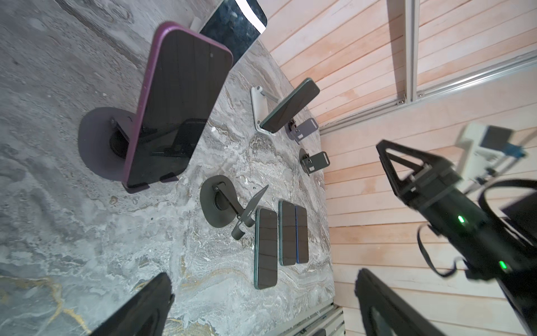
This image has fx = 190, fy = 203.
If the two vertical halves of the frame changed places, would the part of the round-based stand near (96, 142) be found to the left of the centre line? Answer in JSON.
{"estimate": "no"}
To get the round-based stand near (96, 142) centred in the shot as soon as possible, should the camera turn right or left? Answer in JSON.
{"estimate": "left"}
